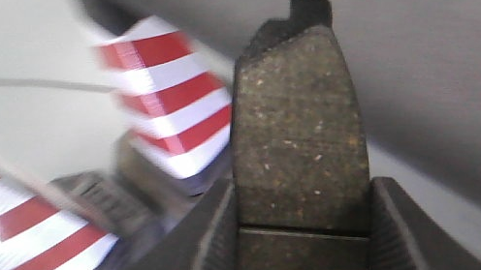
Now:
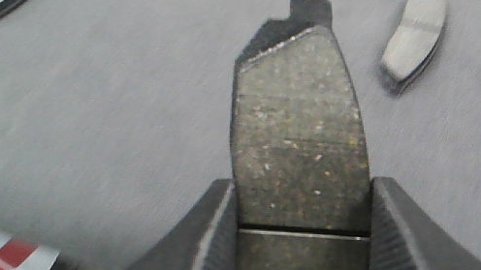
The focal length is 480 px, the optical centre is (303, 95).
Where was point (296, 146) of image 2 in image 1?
moved
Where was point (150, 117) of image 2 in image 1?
[458, 25]
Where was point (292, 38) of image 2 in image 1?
moved
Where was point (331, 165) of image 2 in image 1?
moved
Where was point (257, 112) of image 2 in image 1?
moved
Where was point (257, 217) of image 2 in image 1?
moved
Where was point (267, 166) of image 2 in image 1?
moved
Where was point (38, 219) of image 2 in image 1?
hidden
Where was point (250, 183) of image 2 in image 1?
moved
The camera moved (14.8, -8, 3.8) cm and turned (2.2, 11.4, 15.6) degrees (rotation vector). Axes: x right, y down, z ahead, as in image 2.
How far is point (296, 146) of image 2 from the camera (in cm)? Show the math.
Same point in image 1: it moved, so can't triangulate
Depth by eye ≈ 11.7 cm
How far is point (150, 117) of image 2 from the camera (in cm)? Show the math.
Same point in image 1: (458, 25)
Lens distortion: small
Without the rotation = (458, 25) rotated by (-2.2, -11.4, -15.6) degrees = (338, 21)
Parallax in x = 338 - 150 = 188 px
Pixels from centre = 338 - 303 = 35 px
Depth = (focal length × move right - pixels from centre × move ahead) / parallax = (480 × 14.8 - 35 × 3.8) / 188 = (7104 - 133) / 188 = 6971 / 188 = 37.1 cm
